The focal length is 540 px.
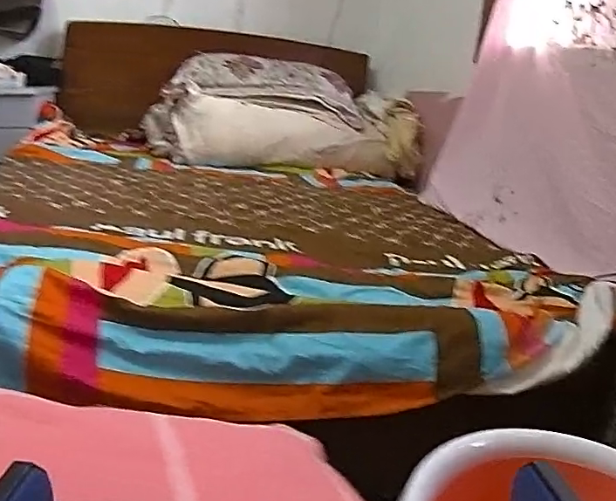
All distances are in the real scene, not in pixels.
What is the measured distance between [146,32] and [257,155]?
88.1 centimetres

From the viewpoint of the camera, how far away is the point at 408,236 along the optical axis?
4.201 ft

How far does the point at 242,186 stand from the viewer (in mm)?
1596

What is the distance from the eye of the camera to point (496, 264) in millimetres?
1157

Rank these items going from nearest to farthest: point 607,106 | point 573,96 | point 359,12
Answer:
point 607,106, point 573,96, point 359,12

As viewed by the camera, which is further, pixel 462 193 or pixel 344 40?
pixel 344 40

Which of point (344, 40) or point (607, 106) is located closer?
point (607, 106)

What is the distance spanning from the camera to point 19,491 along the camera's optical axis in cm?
8.5

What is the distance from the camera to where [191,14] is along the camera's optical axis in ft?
7.605

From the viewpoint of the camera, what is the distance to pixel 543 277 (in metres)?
1.007

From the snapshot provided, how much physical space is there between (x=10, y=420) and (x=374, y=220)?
1204 mm

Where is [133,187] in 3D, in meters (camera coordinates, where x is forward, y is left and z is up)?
(1.392, 0.468, 0.178)

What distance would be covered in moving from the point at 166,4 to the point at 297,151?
1044 millimetres

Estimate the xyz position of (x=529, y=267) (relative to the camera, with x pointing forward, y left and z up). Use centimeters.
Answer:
(111.9, -48.9, -2.7)

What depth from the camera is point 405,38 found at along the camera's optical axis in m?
2.329

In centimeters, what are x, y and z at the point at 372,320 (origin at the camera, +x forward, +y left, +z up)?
(65.2, -7.9, -8.5)

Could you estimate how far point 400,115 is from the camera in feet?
7.102

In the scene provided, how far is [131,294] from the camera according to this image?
23.09 inches

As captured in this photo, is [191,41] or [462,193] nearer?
[462,193]

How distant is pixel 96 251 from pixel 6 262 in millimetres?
145

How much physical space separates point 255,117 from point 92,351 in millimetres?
1510

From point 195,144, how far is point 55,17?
1.094m

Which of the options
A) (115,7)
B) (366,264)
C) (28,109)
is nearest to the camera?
(366,264)
